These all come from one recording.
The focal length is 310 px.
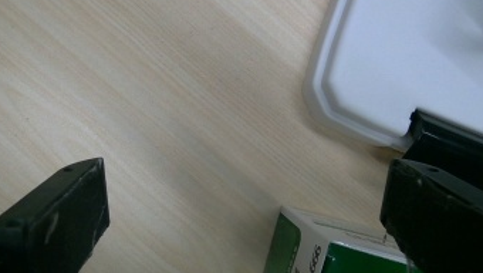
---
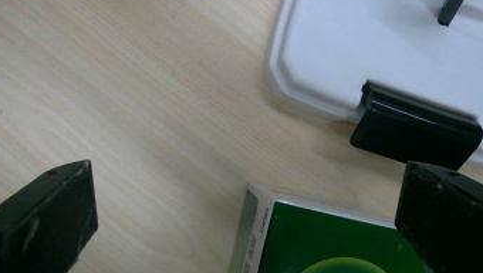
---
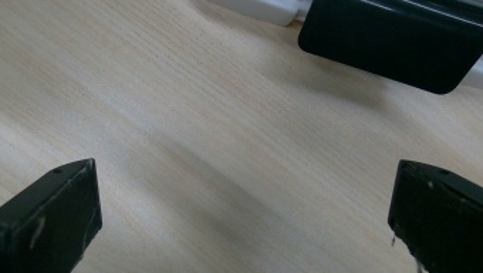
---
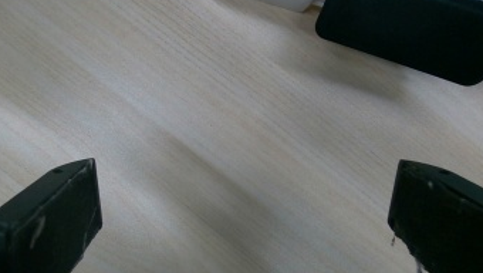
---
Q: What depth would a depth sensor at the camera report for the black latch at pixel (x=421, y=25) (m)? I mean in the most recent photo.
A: 0.114 meters.
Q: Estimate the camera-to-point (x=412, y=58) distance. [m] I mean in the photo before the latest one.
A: Its depth is about 0.124 meters.
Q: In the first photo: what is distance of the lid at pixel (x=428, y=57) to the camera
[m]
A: Depth: 0.177 meters.
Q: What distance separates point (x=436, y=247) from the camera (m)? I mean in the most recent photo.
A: Close to 0.078 meters.
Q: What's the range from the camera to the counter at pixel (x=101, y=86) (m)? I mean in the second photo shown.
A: Estimated at 0.192 meters.
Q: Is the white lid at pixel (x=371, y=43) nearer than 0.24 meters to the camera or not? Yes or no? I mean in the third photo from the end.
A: yes
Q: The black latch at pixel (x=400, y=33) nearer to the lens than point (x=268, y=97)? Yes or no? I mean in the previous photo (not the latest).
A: yes
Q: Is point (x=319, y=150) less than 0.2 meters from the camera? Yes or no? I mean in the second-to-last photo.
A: yes
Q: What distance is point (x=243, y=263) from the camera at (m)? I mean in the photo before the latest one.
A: I'd estimate 0.146 meters.
